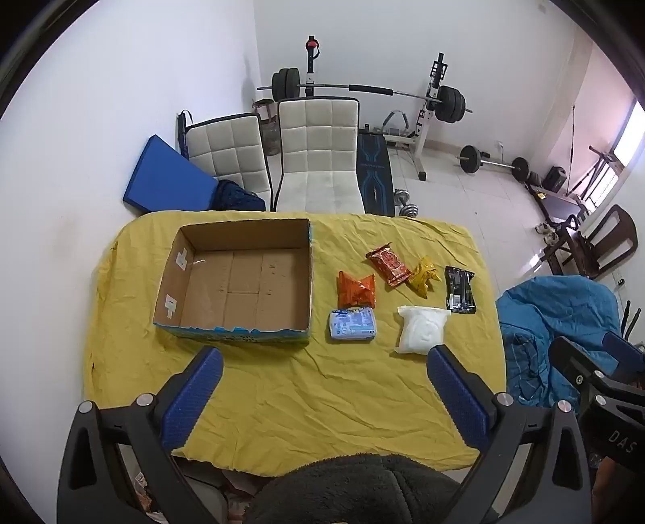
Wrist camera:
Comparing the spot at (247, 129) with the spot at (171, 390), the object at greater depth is the spot at (247, 129).
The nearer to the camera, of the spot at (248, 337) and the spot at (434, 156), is the spot at (248, 337).
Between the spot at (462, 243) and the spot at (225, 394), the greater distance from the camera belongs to the spot at (462, 243).
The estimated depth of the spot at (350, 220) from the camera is 685mm.
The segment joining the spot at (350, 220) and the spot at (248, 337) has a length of 418mm.
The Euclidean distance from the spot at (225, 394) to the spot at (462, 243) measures 746mm.
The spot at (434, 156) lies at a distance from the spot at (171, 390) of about 2682mm.
